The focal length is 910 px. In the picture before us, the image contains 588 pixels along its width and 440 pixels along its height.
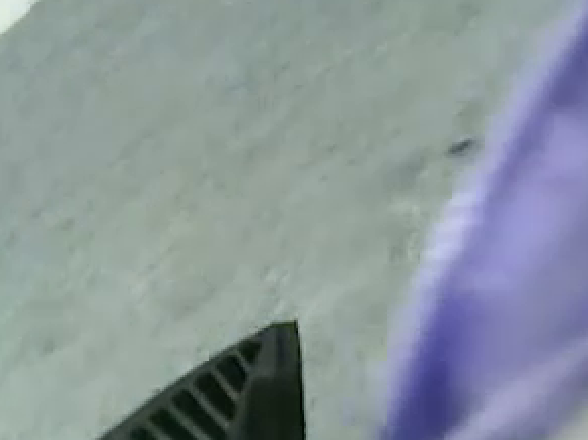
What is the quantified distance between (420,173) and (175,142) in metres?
0.122

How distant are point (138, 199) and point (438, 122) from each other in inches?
5.55

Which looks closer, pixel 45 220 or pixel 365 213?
pixel 365 213

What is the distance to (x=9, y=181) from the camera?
454 mm

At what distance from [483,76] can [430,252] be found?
73 mm

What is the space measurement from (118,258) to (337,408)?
128 millimetres

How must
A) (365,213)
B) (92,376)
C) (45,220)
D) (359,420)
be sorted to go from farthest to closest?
(45,220) → (92,376) → (365,213) → (359,420)

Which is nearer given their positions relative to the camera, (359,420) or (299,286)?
(359,420)

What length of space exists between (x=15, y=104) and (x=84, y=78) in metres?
0.043

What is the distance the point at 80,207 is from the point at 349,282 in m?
0.146

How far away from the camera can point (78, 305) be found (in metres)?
0.404

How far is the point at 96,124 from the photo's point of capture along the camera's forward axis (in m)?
0.441

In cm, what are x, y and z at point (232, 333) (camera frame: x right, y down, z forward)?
(-2.4, 4.4, 36.2)

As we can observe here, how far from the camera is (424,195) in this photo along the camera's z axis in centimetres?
34.3

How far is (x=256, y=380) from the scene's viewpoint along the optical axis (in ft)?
0.384

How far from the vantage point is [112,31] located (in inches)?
18.09

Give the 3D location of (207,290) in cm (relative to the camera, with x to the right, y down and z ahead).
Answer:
(-3.5, 2.9, 37.5)

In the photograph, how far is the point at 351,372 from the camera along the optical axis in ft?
1.086

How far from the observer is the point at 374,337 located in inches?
13.08

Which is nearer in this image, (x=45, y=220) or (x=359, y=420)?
(x=359, y=420)

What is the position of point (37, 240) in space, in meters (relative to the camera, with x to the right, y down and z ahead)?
(-0.117, 0.009, 0.430)

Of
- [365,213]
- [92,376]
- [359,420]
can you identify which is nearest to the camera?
[359,420]

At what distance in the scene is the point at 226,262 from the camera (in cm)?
37.5
